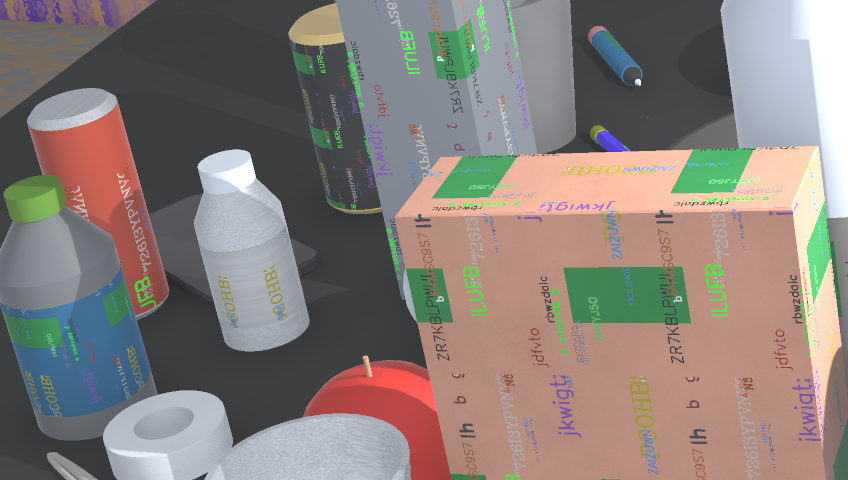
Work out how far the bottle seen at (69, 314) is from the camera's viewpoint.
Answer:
Close to 105.7 centimetres.
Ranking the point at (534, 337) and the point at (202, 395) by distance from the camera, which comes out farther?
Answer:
The point at (202, 395) is further away.
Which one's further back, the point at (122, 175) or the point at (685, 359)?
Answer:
The point at (122, 175) sits farther back.
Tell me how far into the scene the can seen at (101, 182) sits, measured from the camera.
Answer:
That's 116.6 centimetres.
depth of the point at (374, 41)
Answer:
Close to 108.9 centimetres.
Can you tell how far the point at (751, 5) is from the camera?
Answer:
The depth is 79.7 centimetres.
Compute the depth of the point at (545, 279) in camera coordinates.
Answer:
Looks like 79.6 centimetres.
